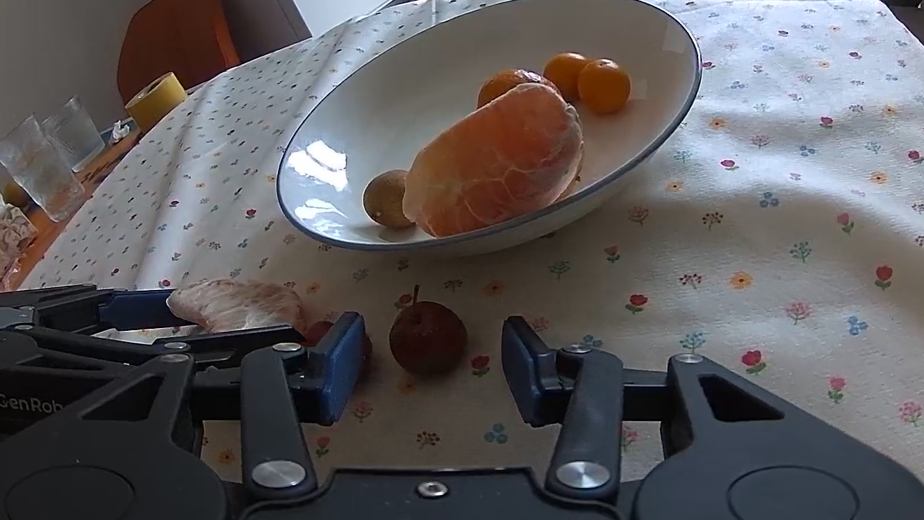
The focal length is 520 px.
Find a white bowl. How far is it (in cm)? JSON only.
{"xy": [368, 128], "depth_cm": 28.4}
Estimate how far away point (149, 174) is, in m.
0.444
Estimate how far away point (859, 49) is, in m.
0.192
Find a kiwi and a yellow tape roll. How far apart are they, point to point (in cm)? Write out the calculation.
Kiwi: at (383, 195), depth ≈ 21.2 cm
Yellow tape roll: at (152, 103), depth ≈ 55.5 cm
Difference across the image ≈ 33.7 cm
Depth difference = 55.5 - 21.2 = 34.3 cm
Total distance = sqrt(difference across the image^2 + depth difference^2) = sqrt(33.7^2 + 34.3^2) = 48.1 cm
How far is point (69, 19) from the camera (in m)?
1.049
